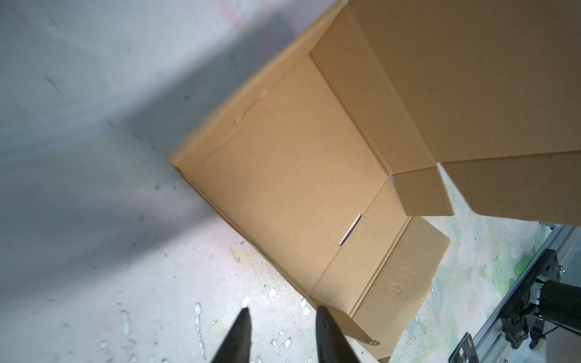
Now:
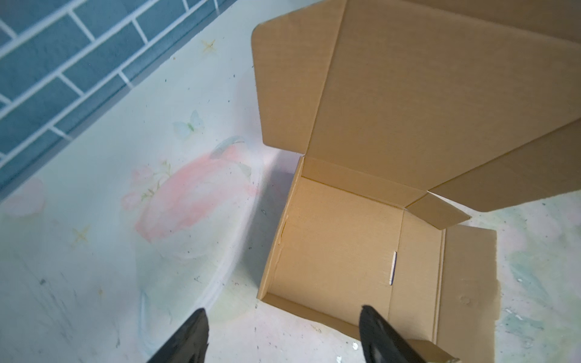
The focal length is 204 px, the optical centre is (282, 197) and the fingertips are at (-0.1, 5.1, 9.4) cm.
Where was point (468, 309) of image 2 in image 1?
[395, 297]
